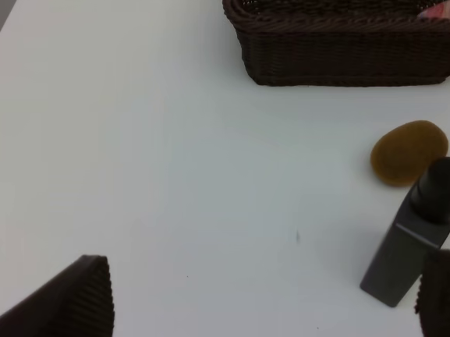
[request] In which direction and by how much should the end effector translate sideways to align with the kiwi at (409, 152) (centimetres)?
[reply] 15.8 to the right
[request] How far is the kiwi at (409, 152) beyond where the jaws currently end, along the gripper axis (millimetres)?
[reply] 339
